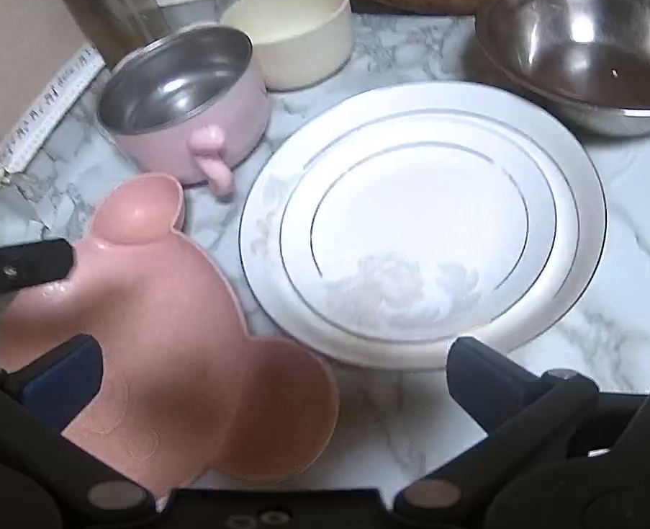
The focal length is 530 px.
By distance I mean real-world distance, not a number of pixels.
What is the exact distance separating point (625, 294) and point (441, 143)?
0.488 feet

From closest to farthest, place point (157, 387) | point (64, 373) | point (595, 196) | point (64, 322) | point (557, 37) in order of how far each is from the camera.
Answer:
point (64, 373), point (595, 196), point (157, 387), point (64, 322), point (557, 37)

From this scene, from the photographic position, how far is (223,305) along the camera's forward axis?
29.1 cm

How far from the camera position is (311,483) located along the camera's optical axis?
0.249 metres

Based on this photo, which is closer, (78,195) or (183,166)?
(183,166)

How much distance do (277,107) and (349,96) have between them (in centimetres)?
6.0

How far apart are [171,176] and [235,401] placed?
0.171 meters

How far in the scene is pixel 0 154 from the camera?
37.4 centimetres

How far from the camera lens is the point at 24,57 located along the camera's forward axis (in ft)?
1.239

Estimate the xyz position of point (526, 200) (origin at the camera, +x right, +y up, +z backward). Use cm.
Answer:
(11.7, 3.5, -29.4)

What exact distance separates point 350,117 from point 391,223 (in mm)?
83

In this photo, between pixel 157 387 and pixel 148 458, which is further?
pixel 157 387

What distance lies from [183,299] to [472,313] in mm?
169

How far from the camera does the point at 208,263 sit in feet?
0.993

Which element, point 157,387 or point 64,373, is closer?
point 64,373

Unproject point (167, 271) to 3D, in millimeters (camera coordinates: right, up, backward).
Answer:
(-100, -5, -331)

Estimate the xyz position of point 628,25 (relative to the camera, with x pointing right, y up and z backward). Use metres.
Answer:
(0.250, 0.183, -0.352)

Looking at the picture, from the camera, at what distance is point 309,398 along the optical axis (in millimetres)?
245

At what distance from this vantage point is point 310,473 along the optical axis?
0.253 meters

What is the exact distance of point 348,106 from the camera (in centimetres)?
34.8

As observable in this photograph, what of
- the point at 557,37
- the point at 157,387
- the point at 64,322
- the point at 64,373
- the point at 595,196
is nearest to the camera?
the point at 64,373

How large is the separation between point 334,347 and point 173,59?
0.287 m

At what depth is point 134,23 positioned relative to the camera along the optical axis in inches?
18.18
